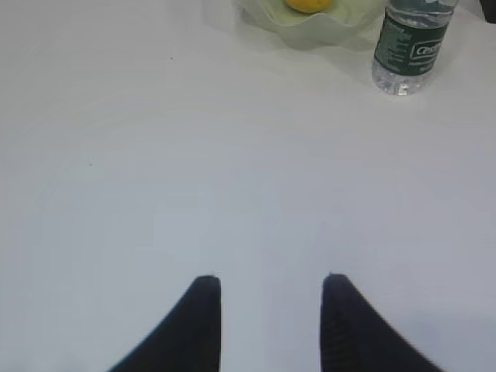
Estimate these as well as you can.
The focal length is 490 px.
Compared with the jaws, the bottle is off to the right.
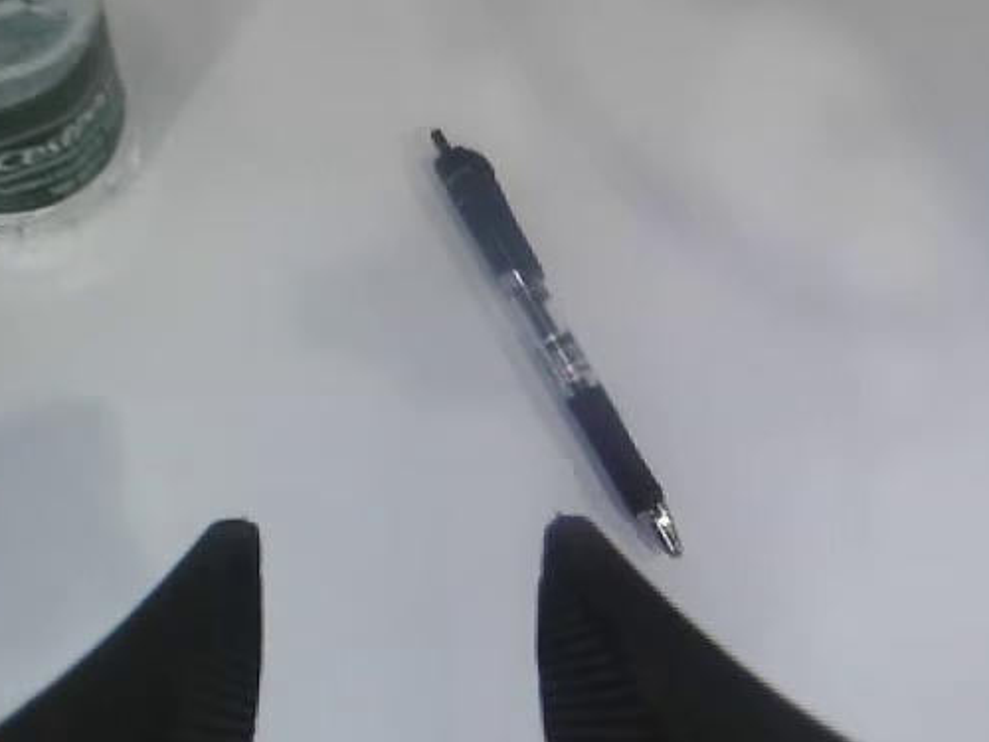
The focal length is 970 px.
Compared with the jaws, the blue pen at pixel (550, 341) is off to the right.
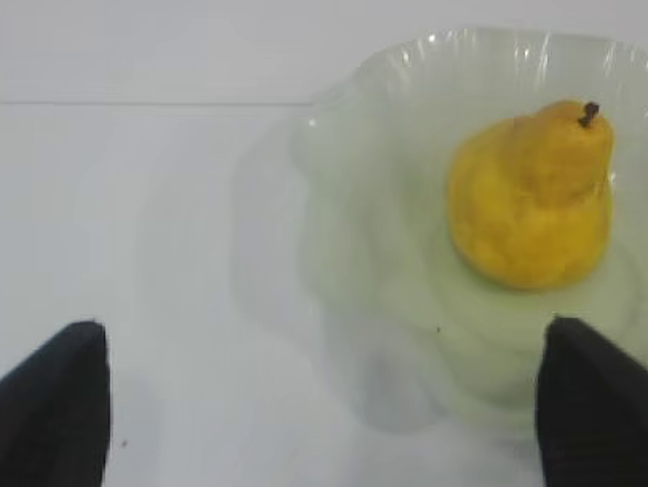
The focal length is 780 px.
Compared with the jaws, the yellow pear is off to the right.
